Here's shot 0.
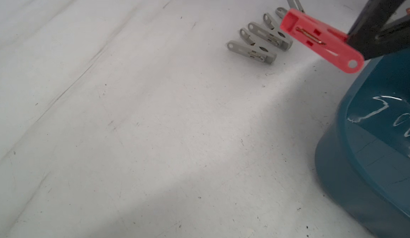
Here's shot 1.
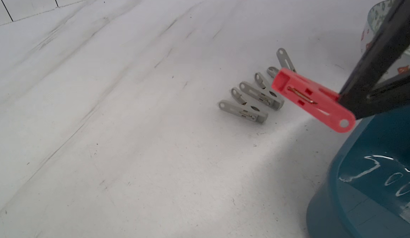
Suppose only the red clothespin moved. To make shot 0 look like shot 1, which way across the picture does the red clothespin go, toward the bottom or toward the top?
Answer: toward the bottom
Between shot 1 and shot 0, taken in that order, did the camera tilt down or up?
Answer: down
